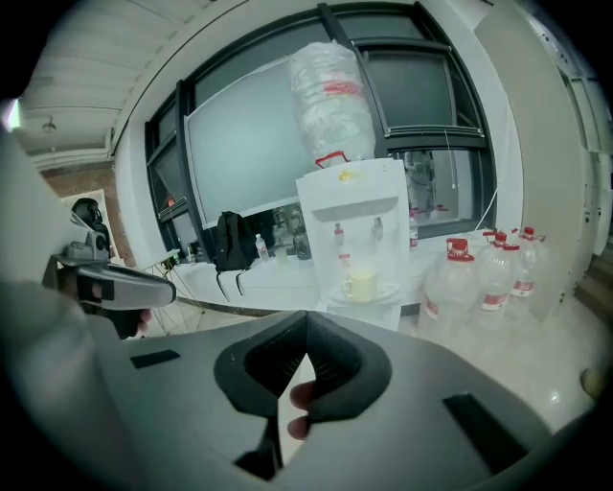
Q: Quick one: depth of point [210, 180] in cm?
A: 121.1 centimeters
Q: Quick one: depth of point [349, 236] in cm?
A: 44.3 centimeters
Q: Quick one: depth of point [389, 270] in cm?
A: 43.0 centimeters
